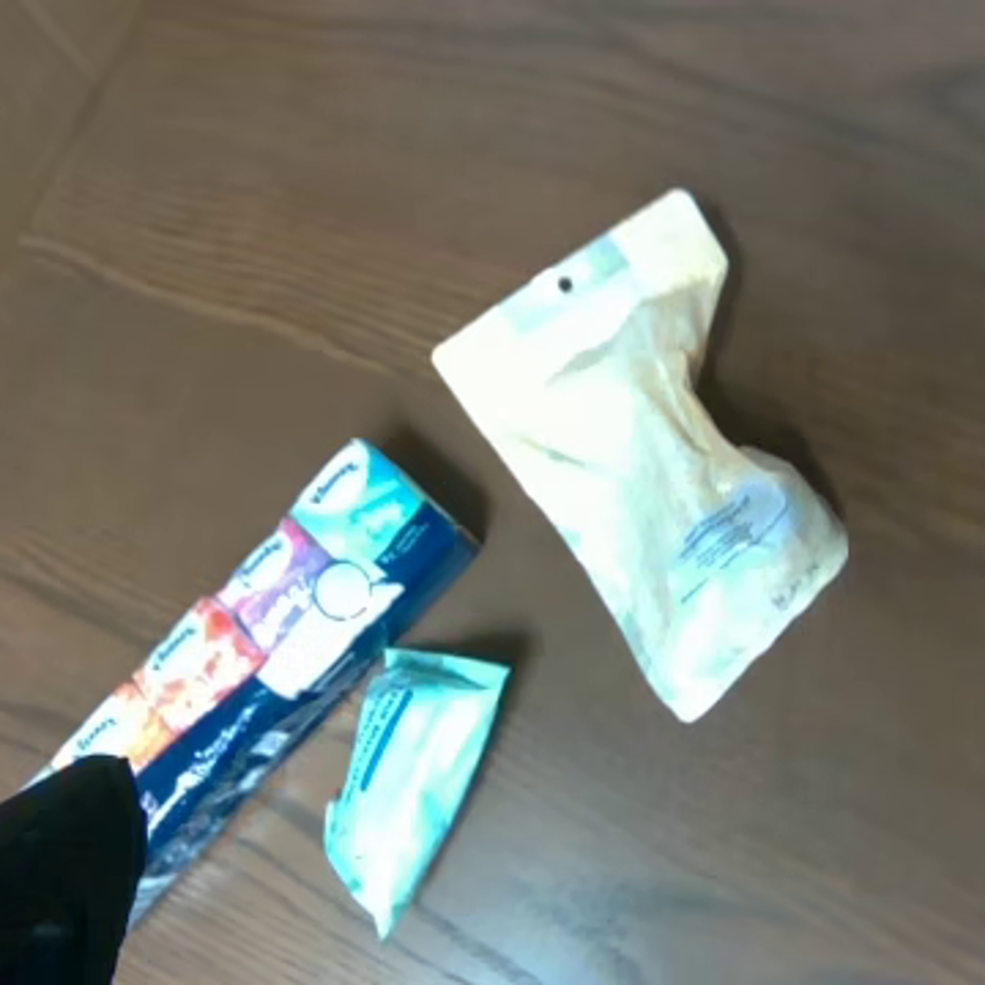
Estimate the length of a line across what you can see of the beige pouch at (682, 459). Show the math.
Physical size ≈ 21.1 cm
Edge pixels: (553, 268), (791, 619)
Size in the image = √((791 - 553)² + (619 - 268)²) = 424 px
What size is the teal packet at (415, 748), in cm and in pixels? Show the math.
Physical size ≈ 11.7 cm
Edge pixels: (361, 907), (447, 656)
Size in the image = √((447 - 361)² + (907 - 656)²) = 265 px
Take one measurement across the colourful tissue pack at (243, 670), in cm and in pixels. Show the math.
Physical size ≈ 8.2 cm
Edge pixels: (185, 615), (308, 732)
Size in the image = √((308 - 185)² + (732 - 615)²) = 170 px
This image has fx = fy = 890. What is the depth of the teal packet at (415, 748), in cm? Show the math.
Depth = focal length × physical size / size in the image = 890 × 11.7 / 265 = 39.3 cm
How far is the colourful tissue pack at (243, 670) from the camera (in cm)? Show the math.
Depth = focal length × physical size / size in the image = 890 × 8.2 / 170 = 42.9 cm
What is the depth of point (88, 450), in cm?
53.1
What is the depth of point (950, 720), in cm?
40.0
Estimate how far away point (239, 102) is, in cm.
58.6
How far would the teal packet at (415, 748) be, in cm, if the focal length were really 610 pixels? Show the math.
Depth = focal length × physical size / size in the image = 610 × 11.7 / 265 = 26.9 cm
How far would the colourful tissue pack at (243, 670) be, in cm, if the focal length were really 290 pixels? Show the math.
Depth = focal length × physical size / size in the image = 290 × 8.2 / 170 = 14.0 cm
